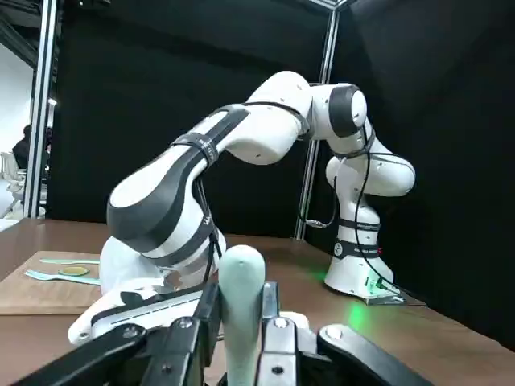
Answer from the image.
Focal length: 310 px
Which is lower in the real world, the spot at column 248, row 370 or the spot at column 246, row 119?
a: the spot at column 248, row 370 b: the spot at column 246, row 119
a: the spot at column 248, row 370
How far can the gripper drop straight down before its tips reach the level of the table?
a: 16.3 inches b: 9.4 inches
b: 9.4 inches
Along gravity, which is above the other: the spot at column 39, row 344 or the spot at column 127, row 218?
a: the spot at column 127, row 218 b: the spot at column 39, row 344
a: the spot at column 127, row 218
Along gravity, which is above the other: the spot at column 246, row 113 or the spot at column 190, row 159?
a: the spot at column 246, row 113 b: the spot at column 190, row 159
a: the spot at column 246, row 113
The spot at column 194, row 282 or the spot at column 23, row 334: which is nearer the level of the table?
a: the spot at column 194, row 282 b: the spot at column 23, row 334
b: the spot at column 23, row 334
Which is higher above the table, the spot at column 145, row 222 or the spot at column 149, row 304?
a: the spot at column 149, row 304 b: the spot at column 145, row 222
b: the spot at column 145, row 222
